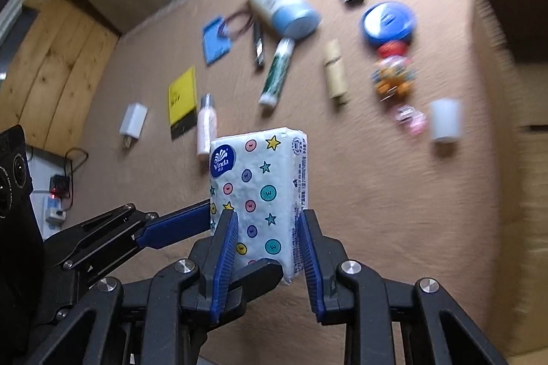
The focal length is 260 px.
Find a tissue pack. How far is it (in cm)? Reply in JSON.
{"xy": [260, 170], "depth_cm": 11.9}
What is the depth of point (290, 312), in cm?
16.9
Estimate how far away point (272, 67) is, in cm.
23.7
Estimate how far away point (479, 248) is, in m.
0.12
